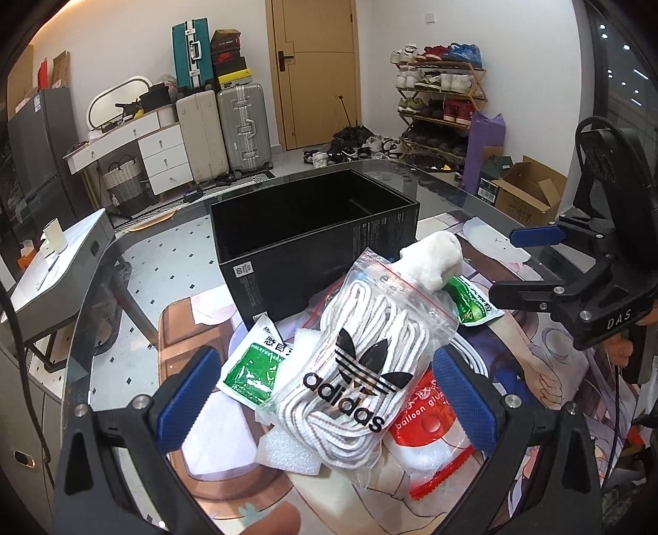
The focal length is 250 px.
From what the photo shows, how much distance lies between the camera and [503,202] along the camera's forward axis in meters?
1.09

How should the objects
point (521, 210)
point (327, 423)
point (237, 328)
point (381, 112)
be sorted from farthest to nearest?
point (381, 112) → point (521, 210) → point (237, 328) → point (327, 423)

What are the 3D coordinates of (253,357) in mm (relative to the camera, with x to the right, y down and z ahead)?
(-53, 60, 170)

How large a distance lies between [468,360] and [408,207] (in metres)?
0.14

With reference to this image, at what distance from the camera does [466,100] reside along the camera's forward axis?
1.09 m

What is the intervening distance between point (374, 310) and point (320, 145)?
2.56m

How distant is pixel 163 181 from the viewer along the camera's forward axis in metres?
1.50

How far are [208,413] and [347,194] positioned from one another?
27.6 centimetres

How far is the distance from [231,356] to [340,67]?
2.71m

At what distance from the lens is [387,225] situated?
20.4 centimetres

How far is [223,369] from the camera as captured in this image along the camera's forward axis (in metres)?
0.17

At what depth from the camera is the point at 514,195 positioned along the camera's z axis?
93.3 cm

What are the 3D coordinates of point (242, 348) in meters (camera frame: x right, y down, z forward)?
(-0.065, 0.057, 0.178)

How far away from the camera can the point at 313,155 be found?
63.36 inches

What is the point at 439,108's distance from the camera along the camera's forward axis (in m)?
1.31

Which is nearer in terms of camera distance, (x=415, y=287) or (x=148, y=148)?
(x=415, y=287)

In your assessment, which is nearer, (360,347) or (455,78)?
(360,347)

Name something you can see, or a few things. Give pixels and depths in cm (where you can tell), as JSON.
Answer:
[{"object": "open black box", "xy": [312, 231]}, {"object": "red pouch", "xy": [428, 419], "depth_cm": 11.9}]
